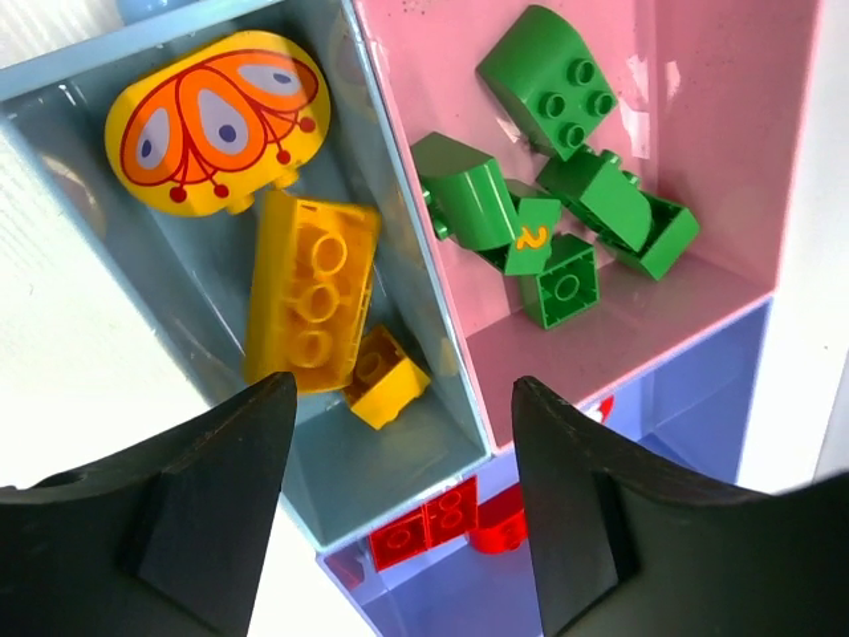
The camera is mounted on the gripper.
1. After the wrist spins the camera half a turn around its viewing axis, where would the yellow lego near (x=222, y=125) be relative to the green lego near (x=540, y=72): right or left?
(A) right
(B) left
(A)
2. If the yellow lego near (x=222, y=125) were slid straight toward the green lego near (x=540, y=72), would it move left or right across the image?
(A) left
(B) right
(B)
